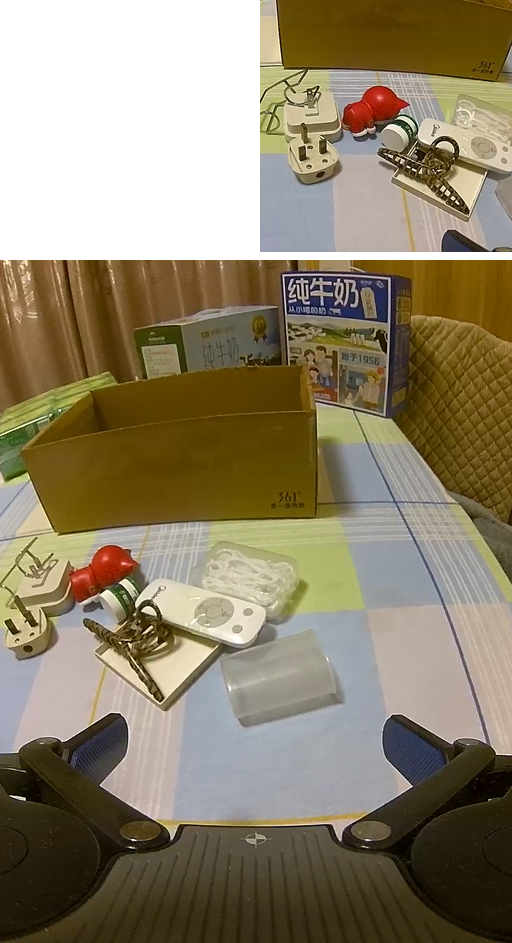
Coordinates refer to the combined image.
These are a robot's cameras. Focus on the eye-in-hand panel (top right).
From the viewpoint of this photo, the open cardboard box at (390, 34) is 39.8 cm away.
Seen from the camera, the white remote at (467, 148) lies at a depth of 32.5 cm.
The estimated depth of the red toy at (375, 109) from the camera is 33.8 cm.
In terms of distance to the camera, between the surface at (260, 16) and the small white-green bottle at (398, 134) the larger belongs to the surface at (260, 16).
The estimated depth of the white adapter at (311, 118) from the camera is 32.0 cm.
